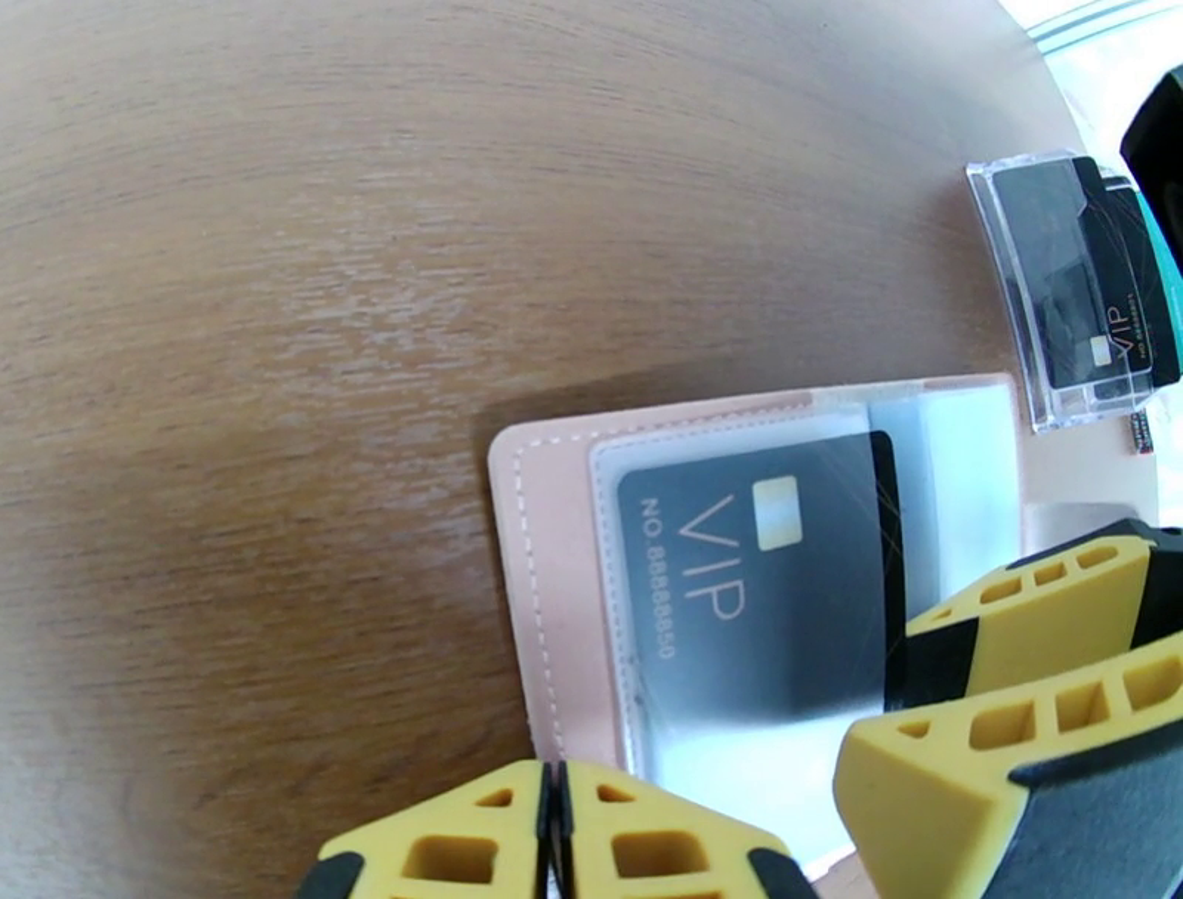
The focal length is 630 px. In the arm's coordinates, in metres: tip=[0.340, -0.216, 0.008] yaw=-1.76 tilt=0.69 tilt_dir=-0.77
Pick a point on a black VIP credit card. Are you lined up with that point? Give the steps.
Black VIP credit card: pixel (762, 606)
Where the gripper would land if lowered vertically: (574, 766)
Gap right in the image ≈ 0.032 m
Gap up in the image ≈ 0.025 m
Image right, in the arm's axes = (cos(yaw), sin(yaw)) = (cos(-1.76), sin(-1.76)) = (-0.188, -0.982)
Image up, in the arm's axes = (-sin(yaw), cos(yaw)) = (0.982, -0.188)
Move = gap right × image right + gap up × image up = 0.032 × (-0.188, -0.982) + 0.025 × (0.982, -0.188) = (0.019, -0.036) m
Target = tip + move = (0.340, -0.216) + (0.019, -0.036) = (0.359, -0.252) m
Length of the move = √(0.019² + (-0.036)²) = 0.041 m
Lined up (within 0.02 m)? 0.041 ≥ 0.02, so no
